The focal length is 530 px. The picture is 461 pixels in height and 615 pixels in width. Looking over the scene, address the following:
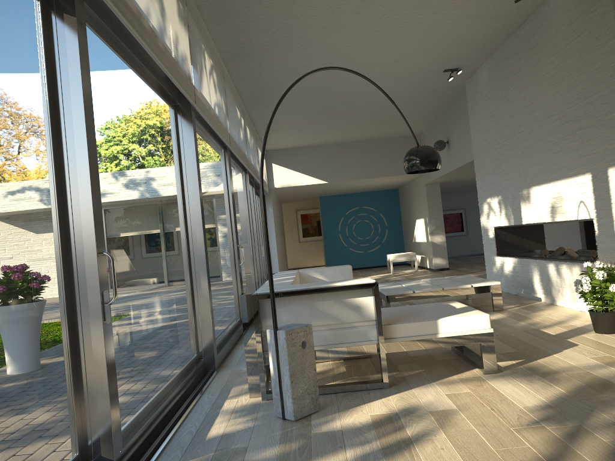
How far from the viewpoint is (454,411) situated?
2695 millimetres

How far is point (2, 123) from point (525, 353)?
3436 mm

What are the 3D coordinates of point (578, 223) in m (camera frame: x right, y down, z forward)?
(4.63, 0.00, 9.12)

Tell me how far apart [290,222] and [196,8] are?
48.2 ft

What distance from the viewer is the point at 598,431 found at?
2.27 meters

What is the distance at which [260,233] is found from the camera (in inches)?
459

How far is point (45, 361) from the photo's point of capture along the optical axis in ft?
6.59

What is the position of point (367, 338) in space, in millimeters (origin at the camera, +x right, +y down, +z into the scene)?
(371, 713, 3310)

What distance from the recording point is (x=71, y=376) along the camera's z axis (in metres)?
2.19

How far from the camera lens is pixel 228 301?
17.3 ft

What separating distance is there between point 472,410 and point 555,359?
1117 millimetres

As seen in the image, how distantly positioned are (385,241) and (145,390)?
12.8 metres

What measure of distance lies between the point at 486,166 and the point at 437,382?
15.6ft

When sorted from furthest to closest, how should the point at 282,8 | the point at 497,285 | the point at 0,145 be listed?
the point at 497,285 → the point at 282,8 → the point at 0,145

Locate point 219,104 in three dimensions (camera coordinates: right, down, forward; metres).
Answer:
(-0.92, -1.24, 5.55)

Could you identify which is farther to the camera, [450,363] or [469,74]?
[469,74]

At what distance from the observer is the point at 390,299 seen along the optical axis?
563 cm

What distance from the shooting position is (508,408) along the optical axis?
266 cm

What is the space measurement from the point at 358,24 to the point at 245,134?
3046 millimetres

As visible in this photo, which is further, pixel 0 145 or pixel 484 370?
pixel 484 370

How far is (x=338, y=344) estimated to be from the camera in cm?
330

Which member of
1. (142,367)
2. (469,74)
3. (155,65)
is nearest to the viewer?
(142,367)

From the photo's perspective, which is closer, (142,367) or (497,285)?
(142,367)
